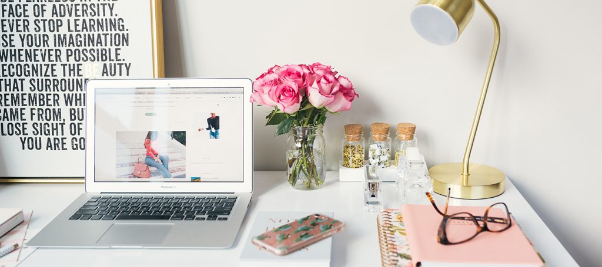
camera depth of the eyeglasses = 987 millimeters
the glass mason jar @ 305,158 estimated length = 119 millimeters
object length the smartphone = 139 millimeters
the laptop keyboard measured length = 285 millimeters
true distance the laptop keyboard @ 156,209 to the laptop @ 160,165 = 107 millimeters
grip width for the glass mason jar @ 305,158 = 72 millimeters
